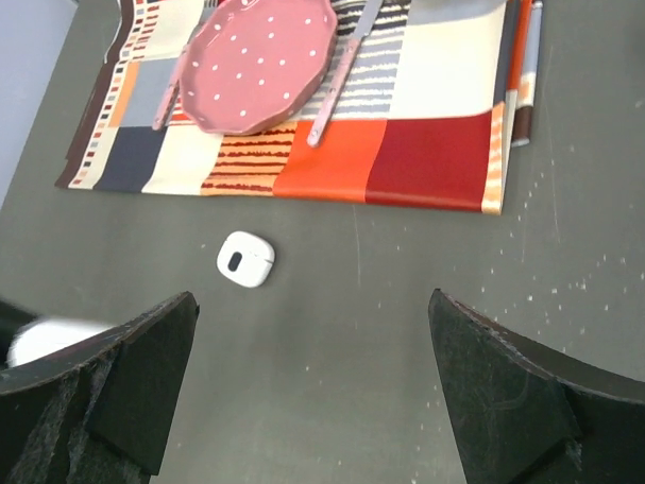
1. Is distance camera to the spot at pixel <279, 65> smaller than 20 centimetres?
Nope.
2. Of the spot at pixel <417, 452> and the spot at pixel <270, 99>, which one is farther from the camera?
the spot at pixel <270, 99>
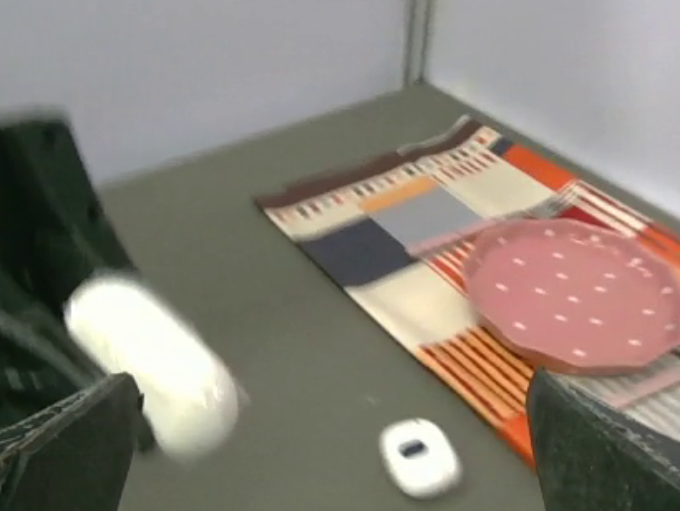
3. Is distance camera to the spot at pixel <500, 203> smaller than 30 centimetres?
Nope.
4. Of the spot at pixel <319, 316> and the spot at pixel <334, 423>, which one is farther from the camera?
the spot at pixel <319, 316>
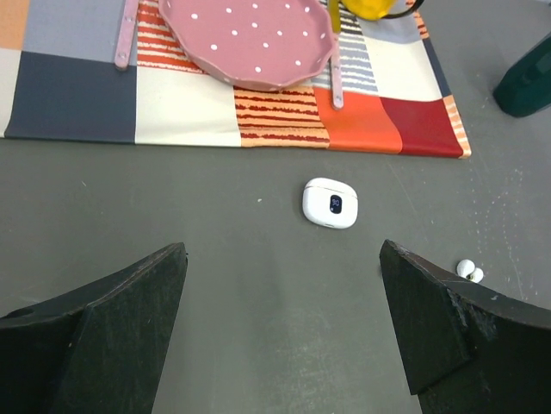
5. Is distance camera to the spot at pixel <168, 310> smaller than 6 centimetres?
Nope.
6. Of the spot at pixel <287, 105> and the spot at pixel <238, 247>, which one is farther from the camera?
the spot at pixel <287, 105>
